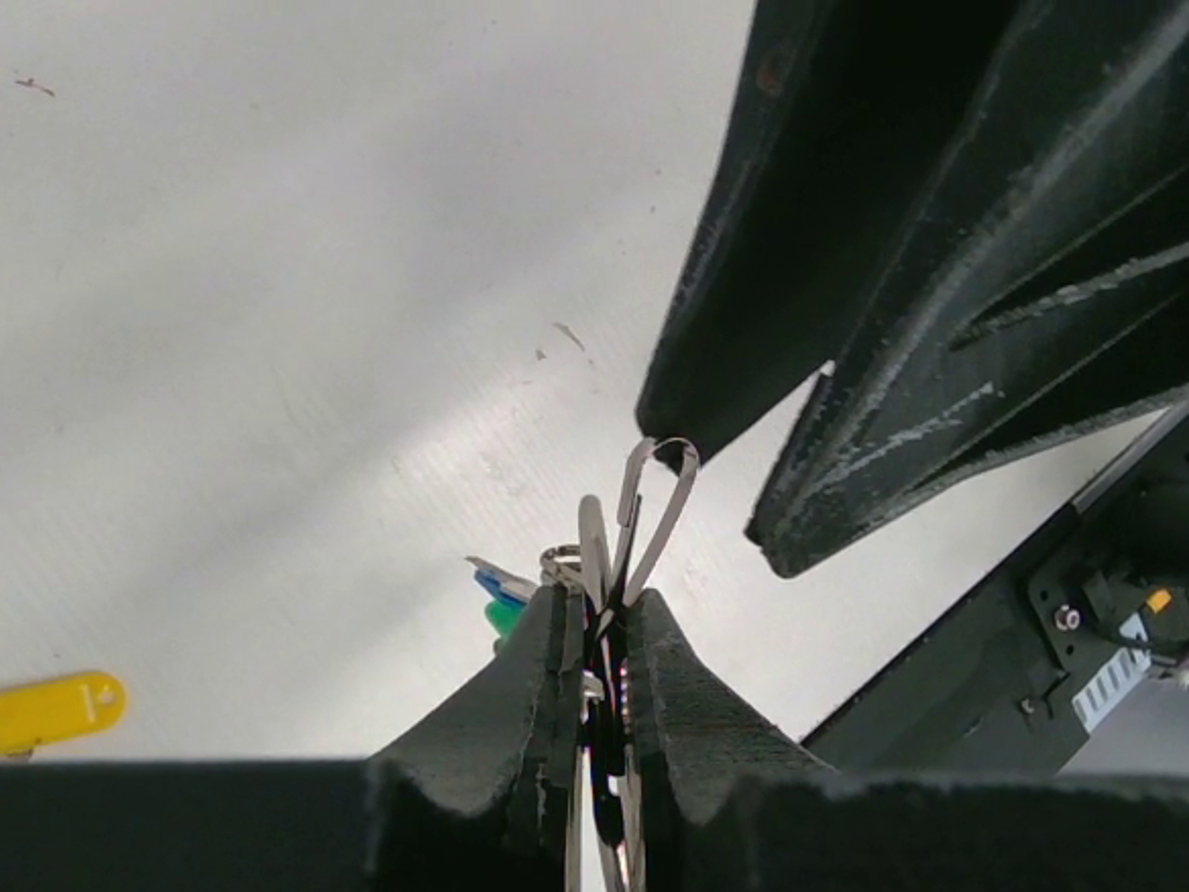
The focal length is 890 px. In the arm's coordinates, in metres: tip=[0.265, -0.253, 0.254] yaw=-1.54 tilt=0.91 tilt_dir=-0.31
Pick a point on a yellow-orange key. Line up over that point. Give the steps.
Yellow-orange key: pixel (70, 707)
Where the gripper would land: (395, 524)
Error right in the image ≈ -0.118 m
Error up in the image ≈ -0.064 m
Image right, in the arm's axes = (cos(yaw), sin(yaw)) = (cos(-1.54), sin(-1.54)) = (0.031, -1.000)
Image up, in the arm's axes = (-sin(yaw), cos(yaw)) = (1.000, 0.031)
Move = error right · image right + error up · image up = -0.118 · (0.031, -1.000) + (-0.064) · (1.000, 0.031) = (-0.068, 0.116) m
New position = tip + move = (0.265, -0.253) + (-0.068, 0.116) = (0.197, -0.137) m
Length of the move = √((-0.068)² + 0.116²) = 0.134 m
Lined up before the move (within 0.02 m)? 0.134 ≥ 0.02, so no
